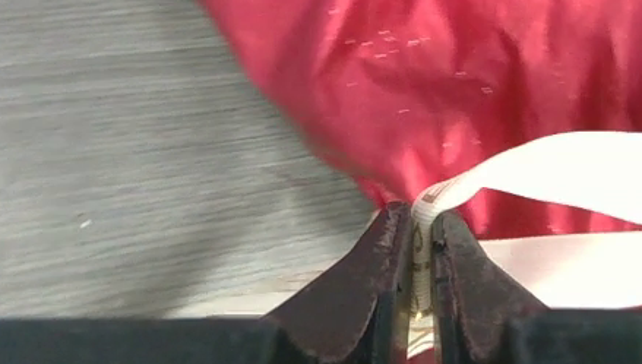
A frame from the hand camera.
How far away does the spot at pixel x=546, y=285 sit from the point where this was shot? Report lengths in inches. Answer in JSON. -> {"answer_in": 6.3}
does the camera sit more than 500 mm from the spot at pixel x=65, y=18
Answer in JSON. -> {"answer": false}
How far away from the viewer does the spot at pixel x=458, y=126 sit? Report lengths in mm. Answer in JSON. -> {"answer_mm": 163}
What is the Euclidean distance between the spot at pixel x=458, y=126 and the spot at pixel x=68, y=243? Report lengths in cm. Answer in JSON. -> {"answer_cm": 13.5}
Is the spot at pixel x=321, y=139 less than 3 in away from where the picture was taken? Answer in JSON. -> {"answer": false}
